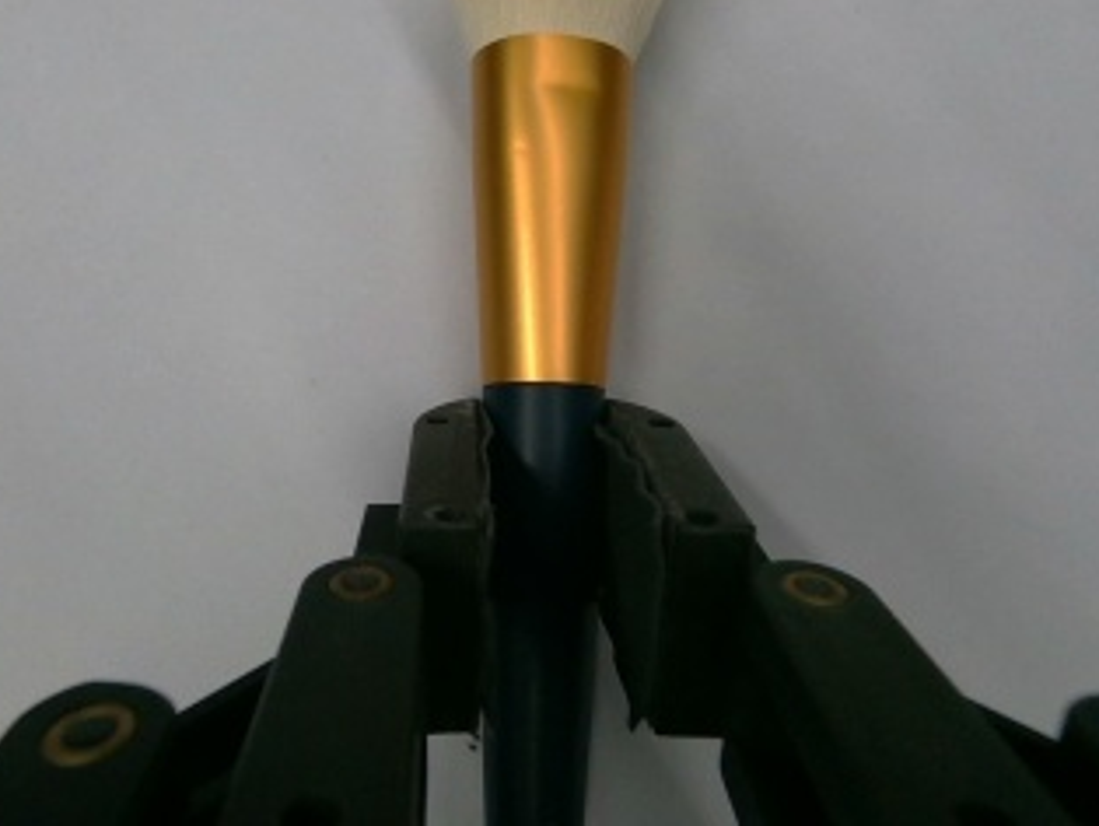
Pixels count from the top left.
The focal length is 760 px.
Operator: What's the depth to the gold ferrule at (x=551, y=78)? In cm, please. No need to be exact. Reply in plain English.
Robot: In camera coordinates, the gold ferrule at (x=551, y=78) has a depth of 9 cm.
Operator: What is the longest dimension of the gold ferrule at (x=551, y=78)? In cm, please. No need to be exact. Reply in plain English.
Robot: The estimated length of the gold ferrule at (x=551, y=78) is 4 cm.
